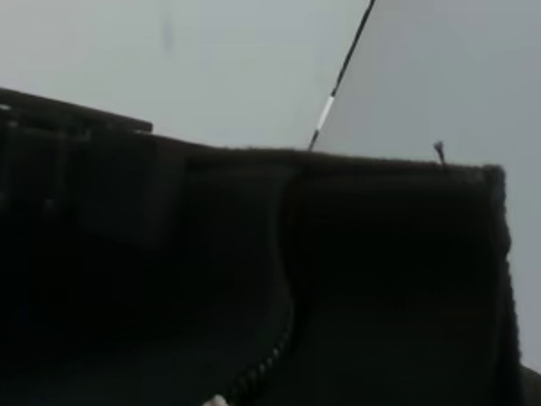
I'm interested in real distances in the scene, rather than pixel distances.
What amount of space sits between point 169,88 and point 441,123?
186 mm

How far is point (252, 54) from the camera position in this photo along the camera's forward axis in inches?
30.38

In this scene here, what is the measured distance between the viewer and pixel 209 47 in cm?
75.1

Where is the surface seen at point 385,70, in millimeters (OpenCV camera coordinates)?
(85, -98, 799)

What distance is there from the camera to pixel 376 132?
30.66 inches

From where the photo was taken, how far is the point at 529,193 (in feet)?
2.20

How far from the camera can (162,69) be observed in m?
0.73

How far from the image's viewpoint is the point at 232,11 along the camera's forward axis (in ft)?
2.49

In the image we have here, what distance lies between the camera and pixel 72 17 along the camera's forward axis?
0.69m

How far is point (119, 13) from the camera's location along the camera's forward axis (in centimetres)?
70.8

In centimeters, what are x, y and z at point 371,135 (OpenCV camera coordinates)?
(7.3, -4.9, 78.1)

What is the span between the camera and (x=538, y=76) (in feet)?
2.30

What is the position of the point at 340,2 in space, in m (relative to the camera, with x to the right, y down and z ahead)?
(0.053, -0.150, 0.810)
